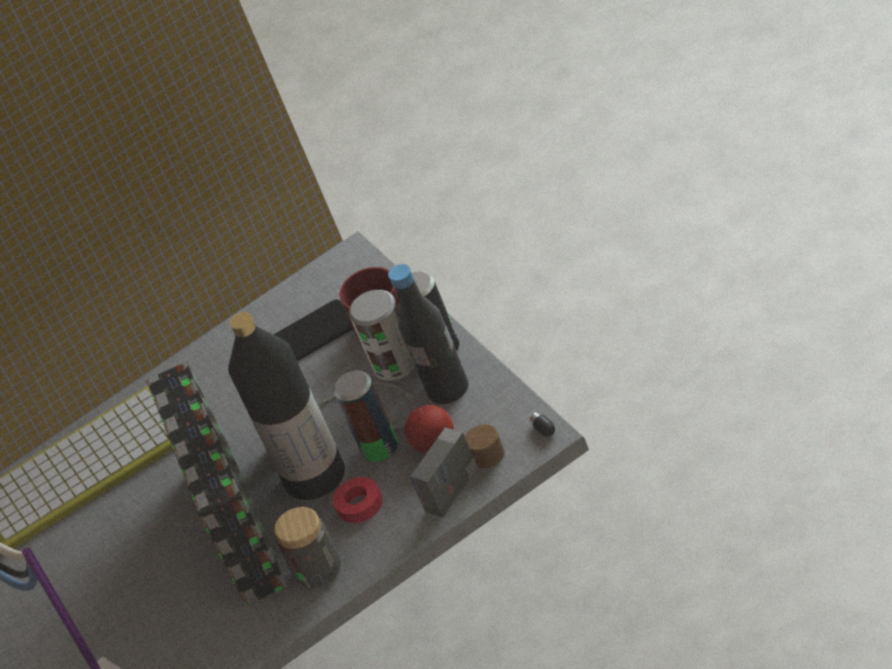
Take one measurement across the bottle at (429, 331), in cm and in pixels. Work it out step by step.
True span ≈ 6.0 cm
Edge pixels: (404, 342), (445, 325)
Span in pixels = √((445 − 404)² + (342 − 325)²) = 44 px
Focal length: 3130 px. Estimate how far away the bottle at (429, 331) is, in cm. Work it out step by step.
Distance from the camera = focal length × true span ÷ span in pixels = 3130 × 6.0 ÷ 44 = 426.8 cm
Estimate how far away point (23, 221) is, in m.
4.403
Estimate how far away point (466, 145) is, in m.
5.676
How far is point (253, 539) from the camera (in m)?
4.052
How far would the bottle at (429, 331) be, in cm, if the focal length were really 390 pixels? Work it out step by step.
Distance from the camera = focal length × true span ÷ span in pixels = 390 × 6.0 ÷ 44 = 53.2 cm
